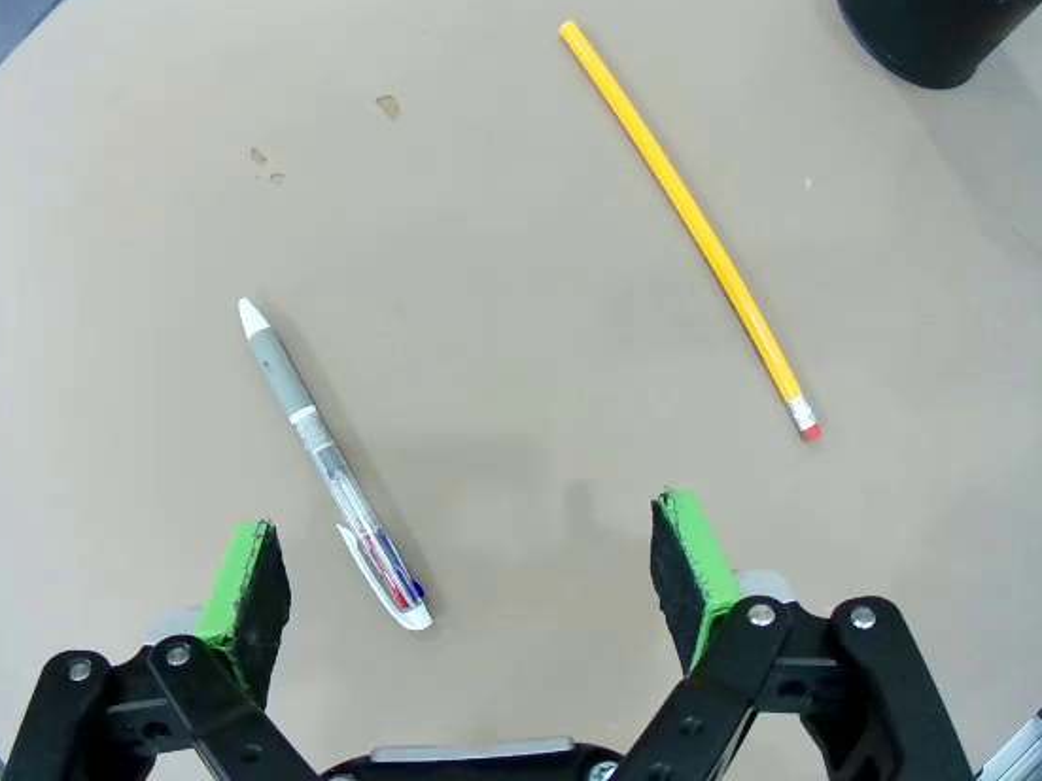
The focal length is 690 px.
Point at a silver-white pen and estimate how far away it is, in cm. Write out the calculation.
Position in the image: (328, 462)
Edges: (238, 309), (419, 631)
Size in the image = √((419 - 238)² + (631 - 309)²) = 369 px
Real size ≈ 14.1 cm
Depth = focal length × real size / size in the image = 690 × 14.1 / 369 = 26.4 cm
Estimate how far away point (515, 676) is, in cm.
23.7
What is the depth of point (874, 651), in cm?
8.2
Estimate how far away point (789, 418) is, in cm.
23.0
